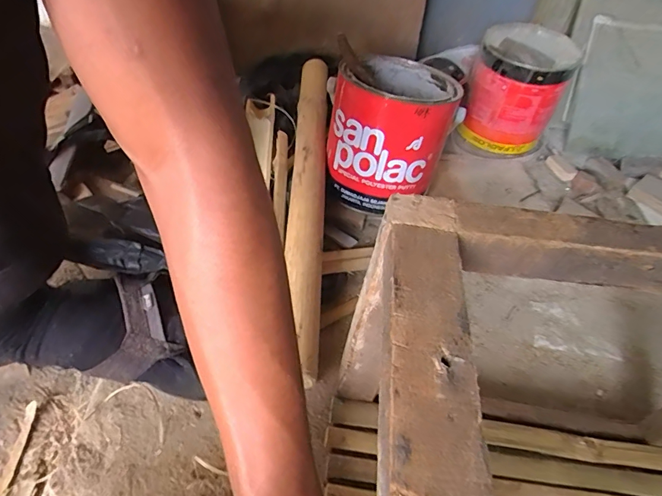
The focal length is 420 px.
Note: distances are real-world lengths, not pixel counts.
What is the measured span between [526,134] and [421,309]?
66.7cm

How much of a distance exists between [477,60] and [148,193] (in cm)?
62.7

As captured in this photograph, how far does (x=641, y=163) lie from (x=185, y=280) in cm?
78.0

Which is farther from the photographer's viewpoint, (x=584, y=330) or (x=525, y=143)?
(x=525, y=143)

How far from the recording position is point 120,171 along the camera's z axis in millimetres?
602

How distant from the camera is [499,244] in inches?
8.03

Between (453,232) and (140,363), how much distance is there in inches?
11.99

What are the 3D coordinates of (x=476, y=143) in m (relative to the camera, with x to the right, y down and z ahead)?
(0.261, -0.187, 0.753)

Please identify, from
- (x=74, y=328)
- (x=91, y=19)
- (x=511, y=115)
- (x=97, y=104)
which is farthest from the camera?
(x=511, y=115)

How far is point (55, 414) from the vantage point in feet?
1.356

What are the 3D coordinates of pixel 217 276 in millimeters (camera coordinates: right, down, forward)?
(-60, 15, 219)

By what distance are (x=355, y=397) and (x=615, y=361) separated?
31.4cm

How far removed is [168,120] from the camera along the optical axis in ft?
0.651

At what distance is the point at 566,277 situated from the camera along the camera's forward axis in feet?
0.734

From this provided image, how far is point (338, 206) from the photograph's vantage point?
0.542 metres

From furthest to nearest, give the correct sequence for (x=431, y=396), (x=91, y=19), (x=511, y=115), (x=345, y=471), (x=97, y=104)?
(x=511, y=115), (x=345, y=471), (x=97, y=104), (x=91, y=19), (x=431, y=396)

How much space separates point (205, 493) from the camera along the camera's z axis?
1.147 feet

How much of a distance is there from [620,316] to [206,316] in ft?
1.725

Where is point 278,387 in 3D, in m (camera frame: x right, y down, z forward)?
(-0.032, 0.084, 0.253)

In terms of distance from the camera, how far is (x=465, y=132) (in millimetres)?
749

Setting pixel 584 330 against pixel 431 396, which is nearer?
pixel 431 396

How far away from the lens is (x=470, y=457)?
0.434 feet

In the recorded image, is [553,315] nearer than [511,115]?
Yes
